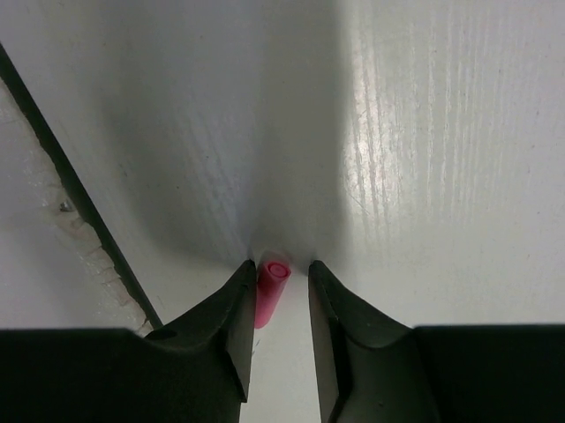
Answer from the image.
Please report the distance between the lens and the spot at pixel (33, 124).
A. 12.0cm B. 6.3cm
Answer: A
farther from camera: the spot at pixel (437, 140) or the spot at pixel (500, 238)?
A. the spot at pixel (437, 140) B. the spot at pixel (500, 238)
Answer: B
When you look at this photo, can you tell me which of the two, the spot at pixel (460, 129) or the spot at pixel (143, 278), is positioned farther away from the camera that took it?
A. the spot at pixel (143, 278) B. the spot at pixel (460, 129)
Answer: A
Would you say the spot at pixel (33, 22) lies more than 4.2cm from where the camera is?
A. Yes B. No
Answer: A
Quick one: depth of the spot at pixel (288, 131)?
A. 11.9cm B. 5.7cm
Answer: A
